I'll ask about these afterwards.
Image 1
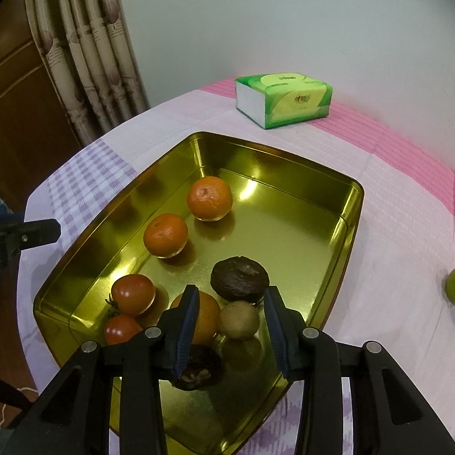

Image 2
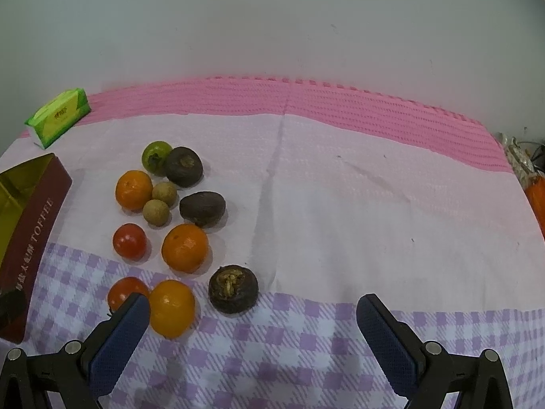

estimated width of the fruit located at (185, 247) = 0.04 meters
